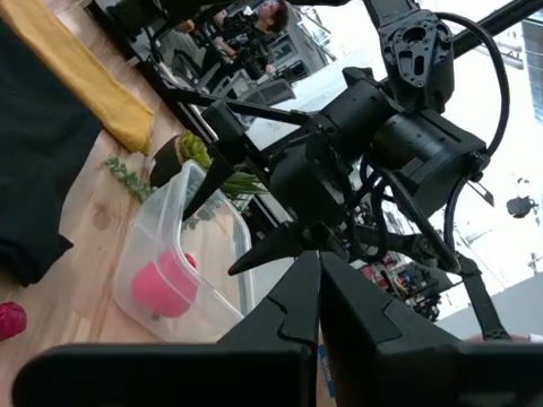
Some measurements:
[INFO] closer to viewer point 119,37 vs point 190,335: point 190,335
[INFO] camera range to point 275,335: 0.060 meters
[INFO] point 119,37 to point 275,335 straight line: 0.715 meters
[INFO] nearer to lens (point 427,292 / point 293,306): point 293,306
